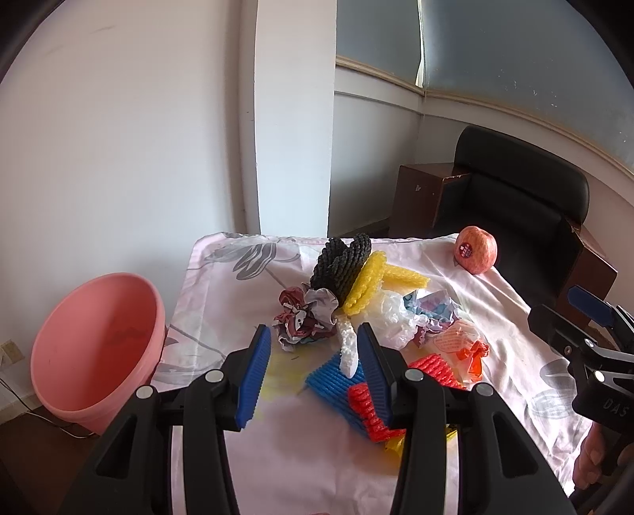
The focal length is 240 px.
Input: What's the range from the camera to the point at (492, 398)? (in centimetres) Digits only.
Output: 5.8
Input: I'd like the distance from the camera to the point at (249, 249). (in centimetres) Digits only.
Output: 37.2
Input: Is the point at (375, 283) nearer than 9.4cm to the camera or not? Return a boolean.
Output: False
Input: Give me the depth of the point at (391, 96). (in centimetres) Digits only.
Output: 101.6
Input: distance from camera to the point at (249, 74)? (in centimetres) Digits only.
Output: 45.5
